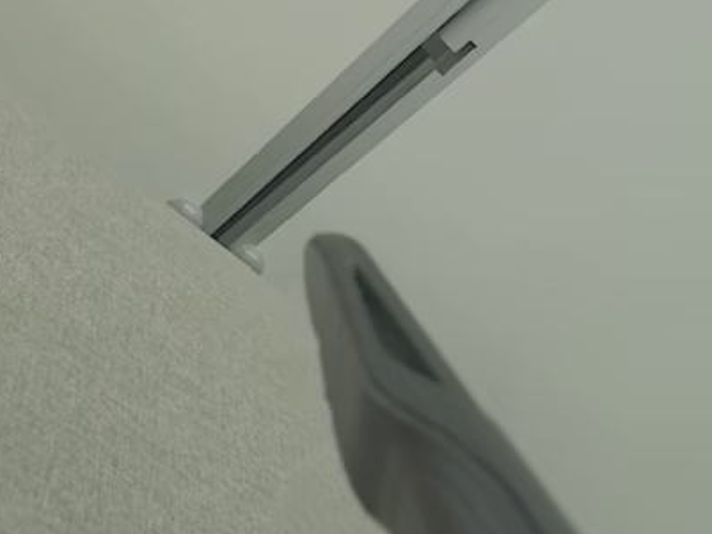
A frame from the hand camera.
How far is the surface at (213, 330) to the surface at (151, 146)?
40.3 cm
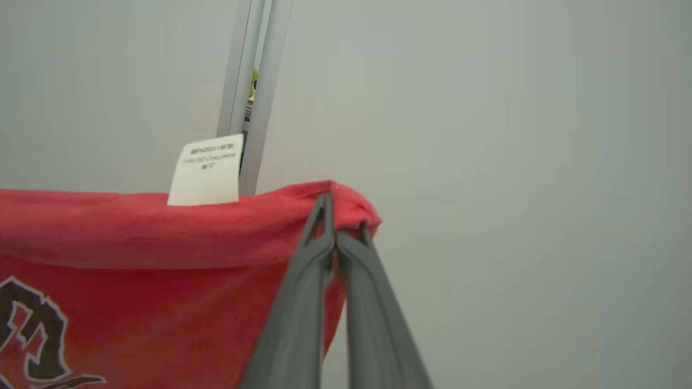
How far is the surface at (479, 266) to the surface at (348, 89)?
40.7 cm
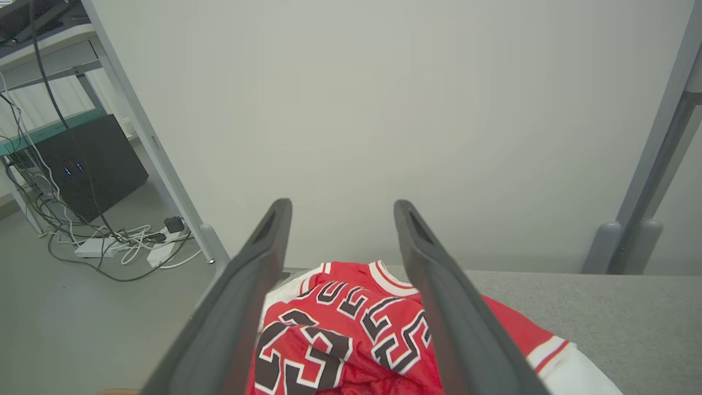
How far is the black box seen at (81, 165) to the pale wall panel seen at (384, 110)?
179.9 cm
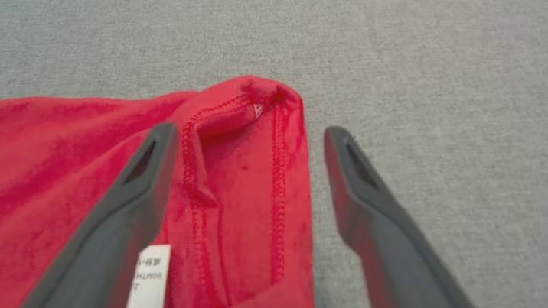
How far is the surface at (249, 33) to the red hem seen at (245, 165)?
9.6 cm
